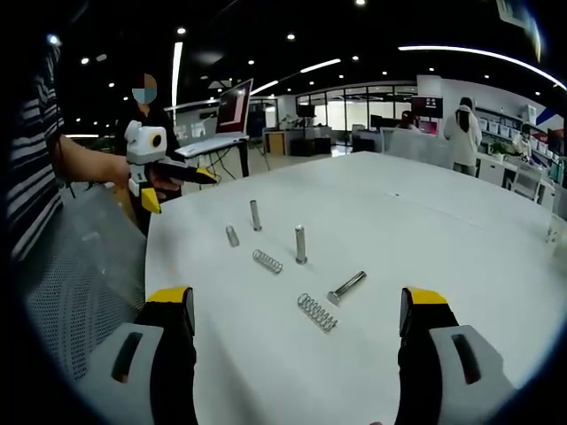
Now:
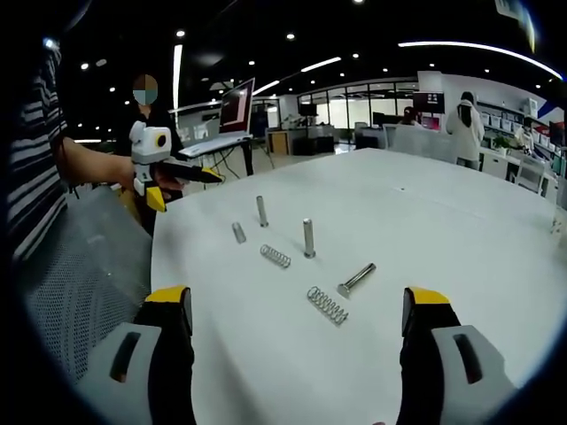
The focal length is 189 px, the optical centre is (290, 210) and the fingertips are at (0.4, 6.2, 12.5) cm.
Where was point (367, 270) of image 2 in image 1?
[358, 277]
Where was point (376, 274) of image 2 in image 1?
[367, 281]
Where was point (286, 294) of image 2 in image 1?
[278, 300]
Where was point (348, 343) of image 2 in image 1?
[339, 349]
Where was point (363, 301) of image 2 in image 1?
[353, 308]
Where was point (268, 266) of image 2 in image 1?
[261, 270]
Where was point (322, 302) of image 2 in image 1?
[311, 309]
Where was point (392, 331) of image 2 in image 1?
[382, 338]
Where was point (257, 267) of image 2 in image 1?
[250, 272]
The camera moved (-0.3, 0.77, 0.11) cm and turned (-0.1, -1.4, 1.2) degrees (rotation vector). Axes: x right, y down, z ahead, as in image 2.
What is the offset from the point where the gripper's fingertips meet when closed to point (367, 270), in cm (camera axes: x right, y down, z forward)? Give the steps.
In image 1: (358, 277)
Lens distortion: small
Corrected for the turn = (358, 277) rotated by (0.1, 1.4, -1.2) degrees = (365, 276)
Parallax in y = 276 - 270 = 6 px, too small to triangulate
Estimated depth ≈ 21.2 cm
Right of the camera ≈ 9.5 cm
Down from the camera ≈ 7.4 cm
From the fingertips = (right, down, depth) - fingertips = (9.5, 7.4, 21.2) - (0.4, 6.2, 12.5) = (9.1, 1.2, 8.7) cm
Would the fingertips close on that exact spot? no
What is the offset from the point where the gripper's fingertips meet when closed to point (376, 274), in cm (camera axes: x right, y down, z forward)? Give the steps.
In image 1: (367, 281)
Lens distortion: too large to triangulate
Estimated depth ≈ 21.0 cm
Right of the camera ≈ 10.8 cm
Down from the camera ≈ 8.0 cm
From the fingertips = (right, down, depth) - fingertips = (10.8, 8.0, 21.0) - (0.4, 6.2, 12.5) = (10.4, 1.8, 8.5) cm
Would the fingertips close on that exact spot? no
